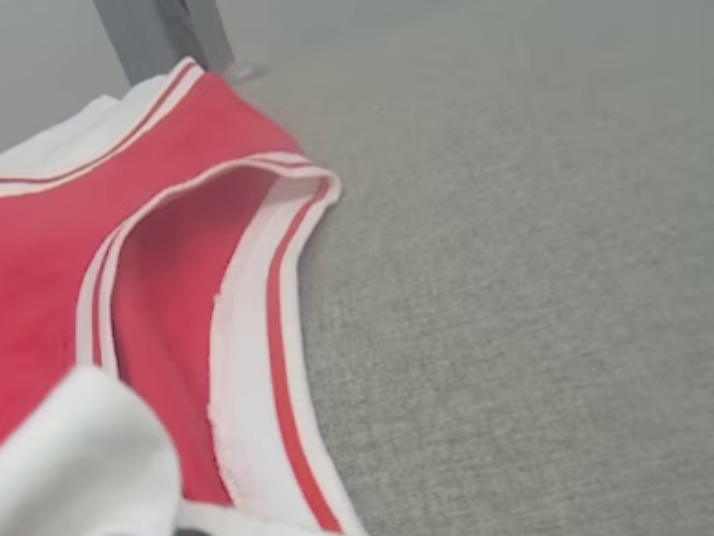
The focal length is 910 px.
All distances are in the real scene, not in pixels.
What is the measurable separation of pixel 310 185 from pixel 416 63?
85mm

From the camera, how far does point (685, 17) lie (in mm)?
302

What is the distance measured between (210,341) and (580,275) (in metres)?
0.08

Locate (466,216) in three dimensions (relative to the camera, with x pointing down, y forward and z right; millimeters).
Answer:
(-11, 244, 25)

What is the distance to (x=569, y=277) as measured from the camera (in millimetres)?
215

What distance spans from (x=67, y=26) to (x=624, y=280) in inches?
19.52

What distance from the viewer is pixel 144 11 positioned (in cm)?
61.9

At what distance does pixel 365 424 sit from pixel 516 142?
4.16 inches

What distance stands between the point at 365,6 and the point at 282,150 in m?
0.39

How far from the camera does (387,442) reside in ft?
0.61

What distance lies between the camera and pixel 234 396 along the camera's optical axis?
193 millimetres

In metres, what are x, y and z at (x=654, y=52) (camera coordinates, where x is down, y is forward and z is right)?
(-0.056, 0.290, 0.078)

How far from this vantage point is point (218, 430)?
185mm

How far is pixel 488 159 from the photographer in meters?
0.26

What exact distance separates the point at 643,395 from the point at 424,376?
0.04 m

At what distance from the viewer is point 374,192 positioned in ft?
0.87

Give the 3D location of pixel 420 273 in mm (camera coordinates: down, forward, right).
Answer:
(2, 229, 14)

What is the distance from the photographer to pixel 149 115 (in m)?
0.31
